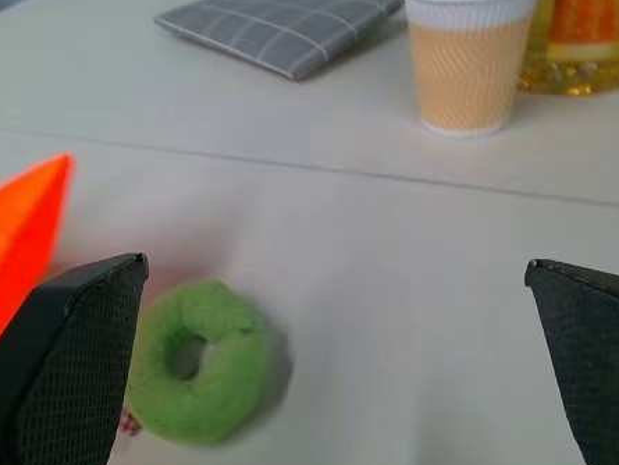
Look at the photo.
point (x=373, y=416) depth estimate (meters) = 0.19
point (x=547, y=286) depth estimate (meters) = 0.10
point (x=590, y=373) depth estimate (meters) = 0.08
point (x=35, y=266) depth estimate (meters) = 0.19
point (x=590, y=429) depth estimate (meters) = 0.08
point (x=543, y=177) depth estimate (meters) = 0.27
